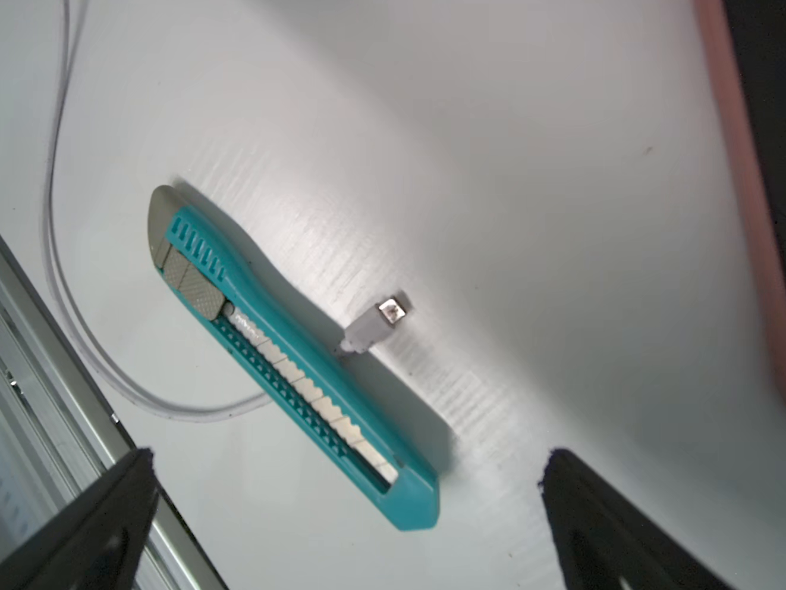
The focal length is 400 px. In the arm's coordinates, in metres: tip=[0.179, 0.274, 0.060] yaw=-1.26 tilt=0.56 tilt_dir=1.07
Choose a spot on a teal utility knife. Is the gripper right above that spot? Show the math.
Teal utility knife: pixel (291, 359)
Spot straight below the gripper: (409, 382)
Error right in the picture ≈ -0.042 m
Error up in the picture ≈ 0.007 m
Picture right, in the arm's axes = (cos(yaw), sin(yaw)) = (cos(-1.26), sin(-1.26)) = (0.306, -0.952)
Picture up, in the arm's axes = (-sin(yaw), cos(yaw)) = (0.952, 0.306)
Move = error right · picture right + error up · picture up = -0.042 · (0.306, -0.952) + 0.007 · (0.952, 0.306) = (-0.006, 0.042) m
Goal = tip + move = (0.179, 0.274) + (-0.006, 0.042) = (0.173, 0.316) m
Length of the move = √((-0.006)² + 0.042²) = 0.042 m
Lined up (within 0.02 m)? 0.042 ≥ 0.02, so no
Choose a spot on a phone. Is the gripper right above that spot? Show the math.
Phone: pixel (749, 186)
Spot straight below the gripper: (409, 382)
Error right in the picture ≈ 0.085 m
Error up in the picture ≈ 0.063 m
Picture right, in the arm's axes = (cos(yaw), sin(yaw)) = (cos(-1.26), sin(-1.26)) = (0.306, -0.952)
Picture up, in the arm's axes = (-sin(yaw), cos(yaw)) = (0.952, 0.306)
Move = error right · picture right + error up · picture up = 0.085 · (0.306, -0.952) + 0.063 · (0.952, 0.306) = (0.086, -0.062) m
Goal = tip + move = (0.179, 0.274) + (0.086, -0.062) = (0.265, 0.212) m
Length of the move = √(0.086² + (-0.062)²) = 0.106 m
Lined up (within 0.02 m)? 0.106 ≥ 0.02, so no
